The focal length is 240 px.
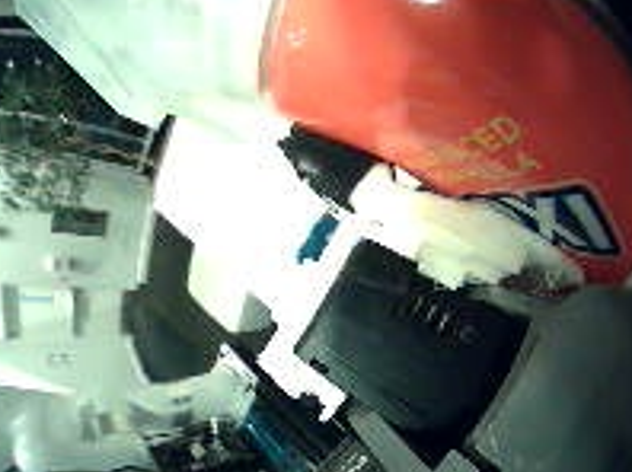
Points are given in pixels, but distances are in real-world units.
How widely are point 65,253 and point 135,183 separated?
135.5 centimetres

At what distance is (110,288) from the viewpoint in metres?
2.61

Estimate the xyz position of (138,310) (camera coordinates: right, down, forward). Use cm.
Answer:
(-250.5, 105.9, 280.1)

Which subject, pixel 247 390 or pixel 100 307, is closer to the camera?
pixel 247 390

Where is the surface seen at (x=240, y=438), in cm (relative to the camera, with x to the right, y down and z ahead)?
(-14.8, 47.0, 43.3)

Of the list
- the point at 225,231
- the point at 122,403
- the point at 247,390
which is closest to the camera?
the point at 122,403

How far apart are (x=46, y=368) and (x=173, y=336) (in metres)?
2.63

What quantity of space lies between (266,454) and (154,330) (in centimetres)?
279.2

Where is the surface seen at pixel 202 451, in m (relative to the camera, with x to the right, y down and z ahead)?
(-0.257, 0.552, 0.432)

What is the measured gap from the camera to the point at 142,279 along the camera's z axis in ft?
9.61

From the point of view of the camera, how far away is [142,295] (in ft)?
9.21

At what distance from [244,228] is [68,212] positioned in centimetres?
309.6

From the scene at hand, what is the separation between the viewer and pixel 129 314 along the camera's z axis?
2.98 metres

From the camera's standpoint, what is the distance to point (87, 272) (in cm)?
231.2

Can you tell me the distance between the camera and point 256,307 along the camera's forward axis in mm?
1132

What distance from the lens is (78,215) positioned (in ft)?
6.95

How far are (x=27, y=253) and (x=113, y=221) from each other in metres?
1.25

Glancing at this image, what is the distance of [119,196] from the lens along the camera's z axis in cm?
255.8

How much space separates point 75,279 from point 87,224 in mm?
783

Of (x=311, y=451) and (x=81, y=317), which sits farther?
(x=81, y=317)

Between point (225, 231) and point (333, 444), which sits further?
point (225, 231)

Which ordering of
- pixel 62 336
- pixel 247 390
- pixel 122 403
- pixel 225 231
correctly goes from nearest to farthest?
pixel 122 403 → pixel 247 390 → pixel 225 231 → pixel 62 336

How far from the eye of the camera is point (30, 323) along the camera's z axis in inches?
67.61
